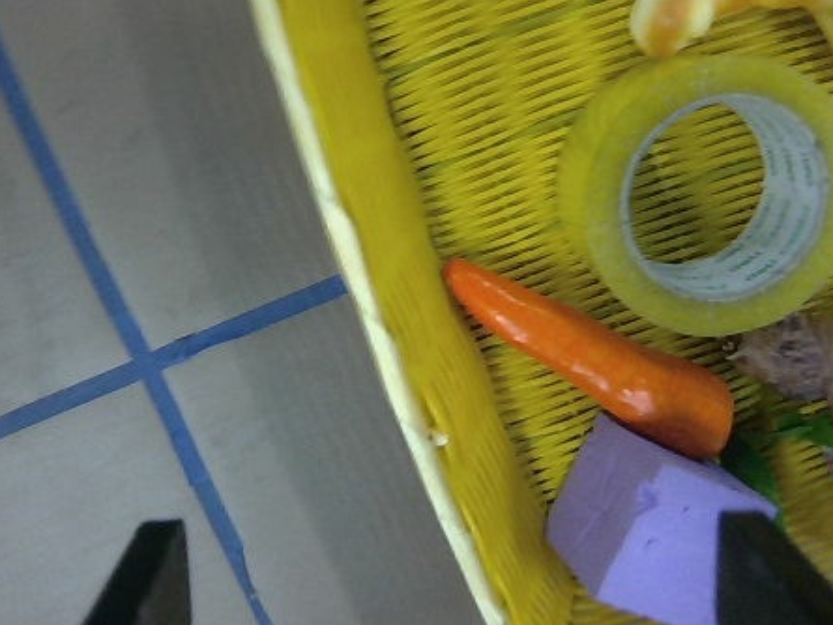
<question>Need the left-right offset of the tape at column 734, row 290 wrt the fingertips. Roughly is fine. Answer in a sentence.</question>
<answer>I need to move sideways to line up with the tape at column 734, row 290, and the move is 128 mm right.</answer>
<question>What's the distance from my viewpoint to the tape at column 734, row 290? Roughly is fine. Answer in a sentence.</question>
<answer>The distance between the lens and the tape at column 734, row 290 is 348 mm.</answer>
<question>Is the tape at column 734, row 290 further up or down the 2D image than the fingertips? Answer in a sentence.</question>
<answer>In the 2D image, the tape at column 734, row 290 appears further up.</answer>
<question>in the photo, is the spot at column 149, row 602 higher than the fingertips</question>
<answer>No.</answer>
